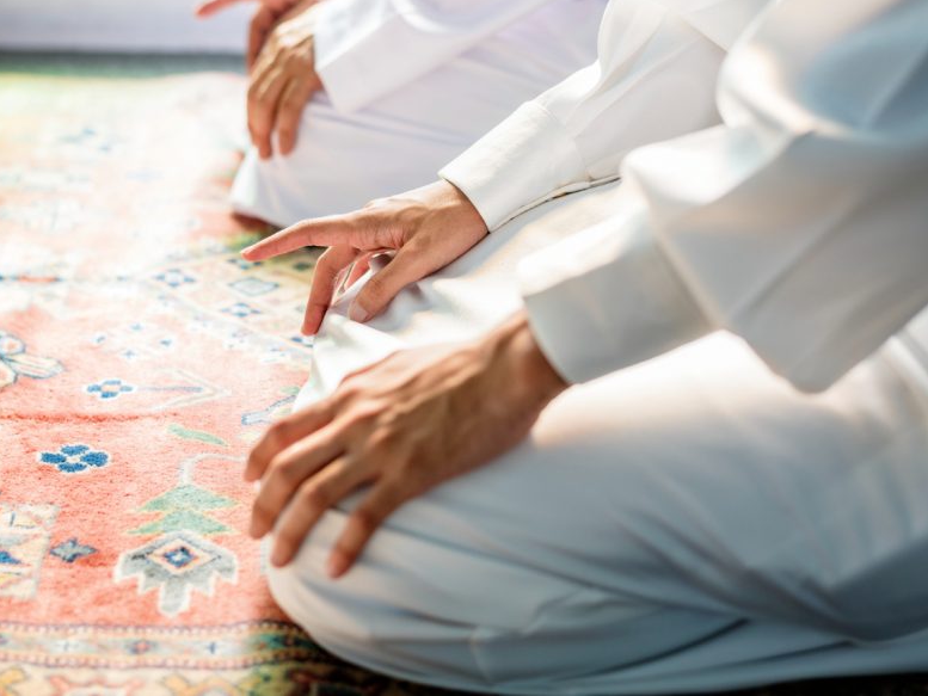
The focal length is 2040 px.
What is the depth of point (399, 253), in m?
1.09
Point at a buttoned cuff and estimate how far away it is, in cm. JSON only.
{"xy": [518, 166], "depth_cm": 111.2}
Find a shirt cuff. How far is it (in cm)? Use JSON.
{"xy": [607, 299], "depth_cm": 87.6}
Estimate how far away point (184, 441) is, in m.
1.17
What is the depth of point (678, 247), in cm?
86.1
